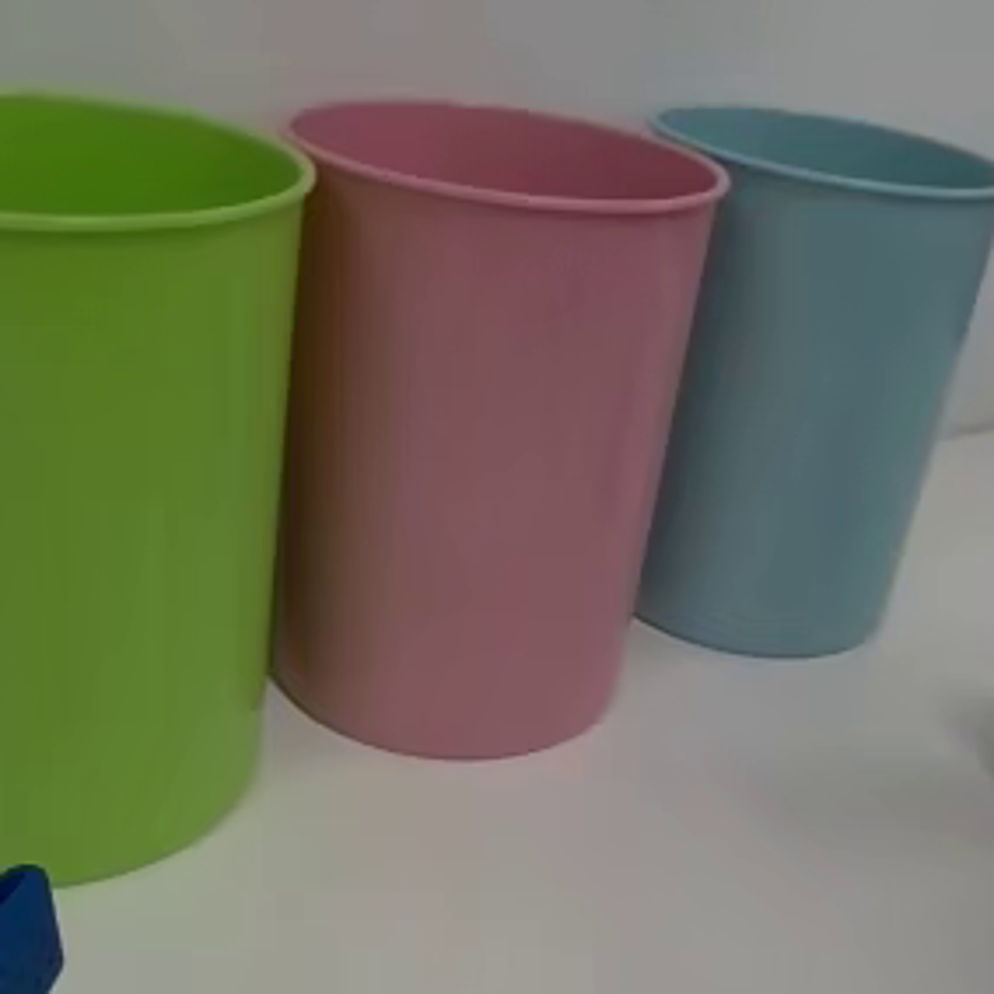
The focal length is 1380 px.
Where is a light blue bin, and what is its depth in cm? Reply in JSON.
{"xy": [831, 316], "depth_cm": 56.9}
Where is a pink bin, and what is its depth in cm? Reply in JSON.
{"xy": [481, 365], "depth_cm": 46.1}
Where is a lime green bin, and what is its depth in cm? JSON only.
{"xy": [26, 435], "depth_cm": 37.3}
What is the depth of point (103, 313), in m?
0.365
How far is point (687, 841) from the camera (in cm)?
50.5
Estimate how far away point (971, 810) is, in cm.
54.8
